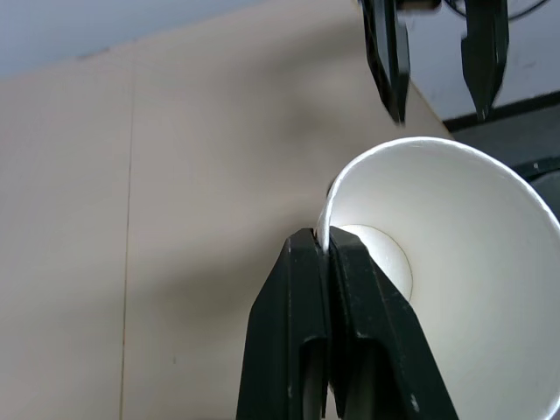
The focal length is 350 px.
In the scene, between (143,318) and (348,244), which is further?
(143,318)

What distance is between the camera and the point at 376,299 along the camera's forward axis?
0.209ft

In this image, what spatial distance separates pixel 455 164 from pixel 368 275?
5.3cm

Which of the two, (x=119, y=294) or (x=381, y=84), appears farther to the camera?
(x=119, y=294)

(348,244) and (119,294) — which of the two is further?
(119,294)

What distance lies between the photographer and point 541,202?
0.302 ft

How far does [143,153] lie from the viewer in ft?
1.531

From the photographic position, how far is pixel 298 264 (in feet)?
0.233

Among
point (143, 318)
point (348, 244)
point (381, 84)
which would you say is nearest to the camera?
point (348, 244)

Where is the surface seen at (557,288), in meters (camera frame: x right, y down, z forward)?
(0.074, 0.020, 0.091)

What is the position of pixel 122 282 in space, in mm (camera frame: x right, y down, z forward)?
(-168, 76, 370)

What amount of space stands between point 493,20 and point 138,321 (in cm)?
36.8

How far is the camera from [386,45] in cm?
18.5

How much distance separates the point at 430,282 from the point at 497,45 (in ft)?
0.436

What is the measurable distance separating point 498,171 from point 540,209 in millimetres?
14

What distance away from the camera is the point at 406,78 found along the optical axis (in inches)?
7.36

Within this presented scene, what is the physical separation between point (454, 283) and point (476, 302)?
0.013 m

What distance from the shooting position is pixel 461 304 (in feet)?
0.415

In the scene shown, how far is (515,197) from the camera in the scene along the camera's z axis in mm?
96

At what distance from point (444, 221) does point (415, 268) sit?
34 millimetres

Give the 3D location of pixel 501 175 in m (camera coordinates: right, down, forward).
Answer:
(0.062, -0.010, 0.095)

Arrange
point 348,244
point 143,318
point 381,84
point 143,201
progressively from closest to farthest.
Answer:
1. point 348,244
2. point 381,84
3. point 143,318
4. point 143,201

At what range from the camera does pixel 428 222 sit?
0.134m
